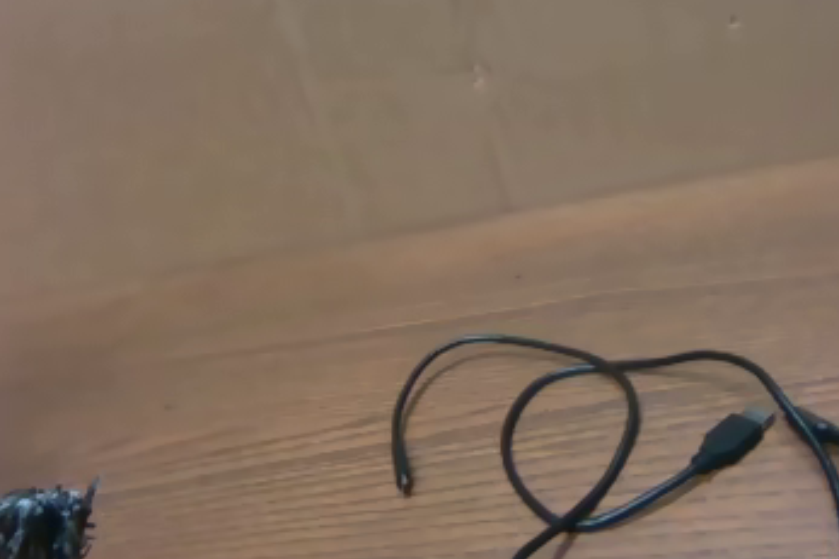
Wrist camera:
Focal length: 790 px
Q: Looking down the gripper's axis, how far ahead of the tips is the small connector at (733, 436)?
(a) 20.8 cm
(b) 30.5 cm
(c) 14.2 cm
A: a
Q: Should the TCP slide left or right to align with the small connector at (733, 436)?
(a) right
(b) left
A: a
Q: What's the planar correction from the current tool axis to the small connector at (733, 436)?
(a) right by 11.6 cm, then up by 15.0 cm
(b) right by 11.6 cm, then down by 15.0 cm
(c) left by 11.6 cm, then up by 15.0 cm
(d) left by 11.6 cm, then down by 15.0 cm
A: b
